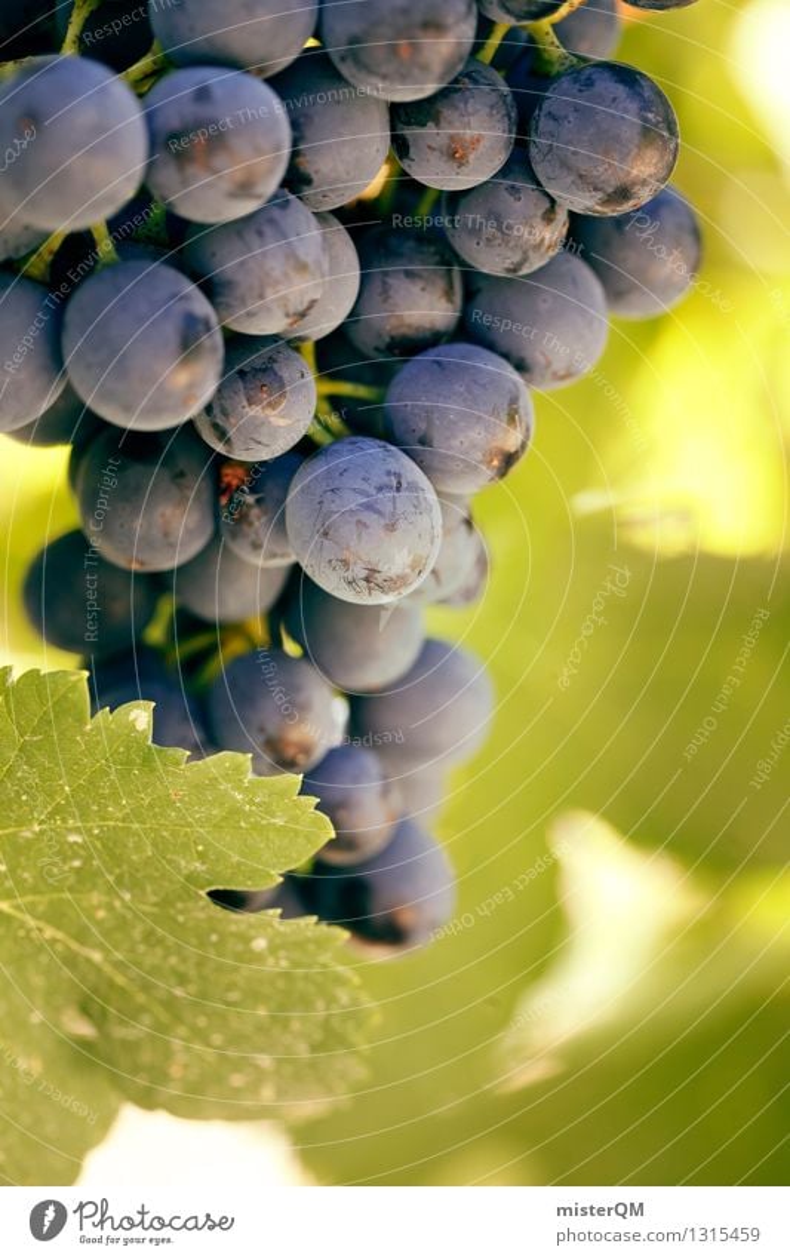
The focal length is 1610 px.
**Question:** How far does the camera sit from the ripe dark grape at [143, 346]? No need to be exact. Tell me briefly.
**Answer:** In this image, the depth of the ripe dark grape at [143, 346] is roughly 13 centimetres.

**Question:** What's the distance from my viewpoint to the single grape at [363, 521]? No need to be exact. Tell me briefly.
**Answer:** From where the picture was taken, the single grape at [363, 521] is about 14 centimetres away.

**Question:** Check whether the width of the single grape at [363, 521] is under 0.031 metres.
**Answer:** Yes

